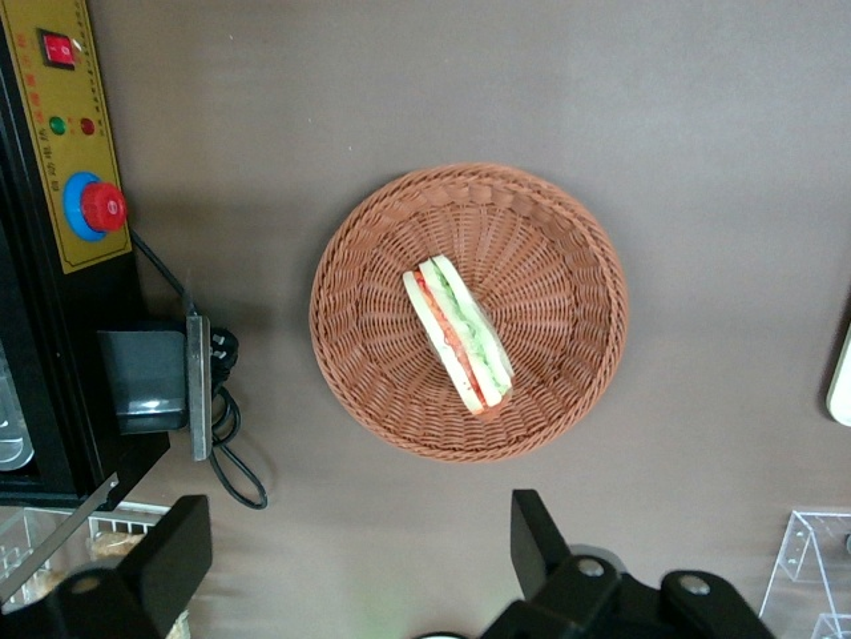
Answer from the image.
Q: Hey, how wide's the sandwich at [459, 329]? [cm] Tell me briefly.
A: Probably around 5.4 centimeters.
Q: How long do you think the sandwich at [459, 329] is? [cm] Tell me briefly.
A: Roughly 15.2 centimeters at its longest.
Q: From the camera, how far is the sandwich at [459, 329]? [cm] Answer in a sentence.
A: The sandwich at [459, 329] sits about 45.0 centimeters away.
